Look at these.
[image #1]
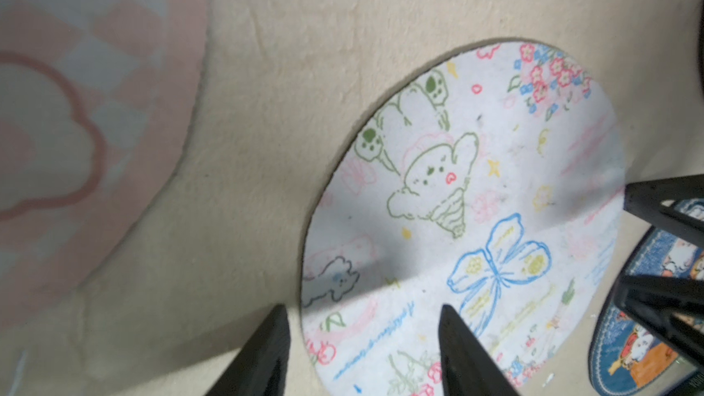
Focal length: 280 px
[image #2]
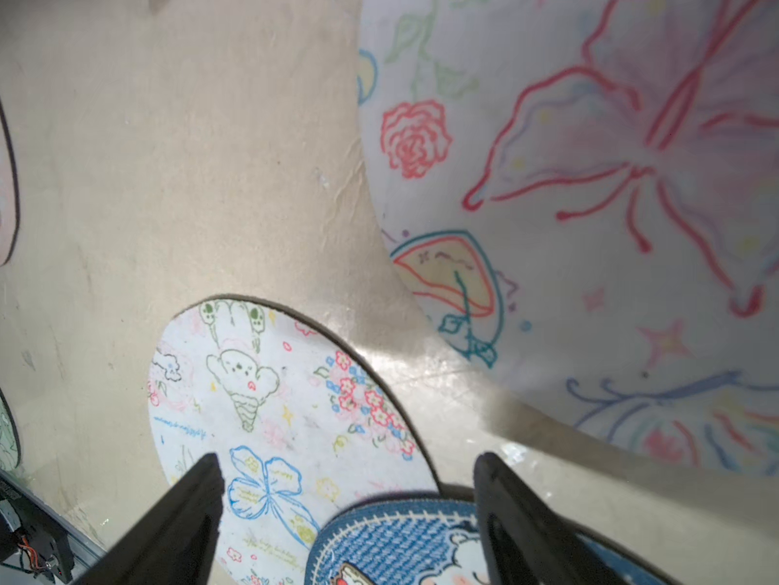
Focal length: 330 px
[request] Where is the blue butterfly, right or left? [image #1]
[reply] right
